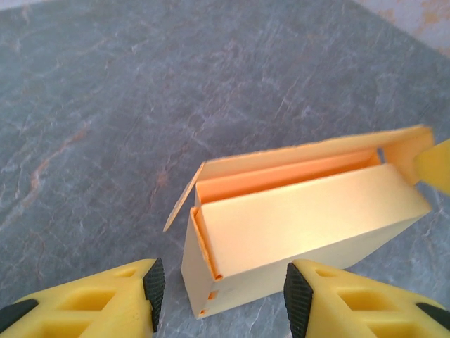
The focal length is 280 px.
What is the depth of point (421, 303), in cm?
6.1
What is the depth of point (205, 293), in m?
0.160
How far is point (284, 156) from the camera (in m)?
0.157
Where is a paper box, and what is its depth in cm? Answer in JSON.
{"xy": [325, 202], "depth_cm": 16.2}
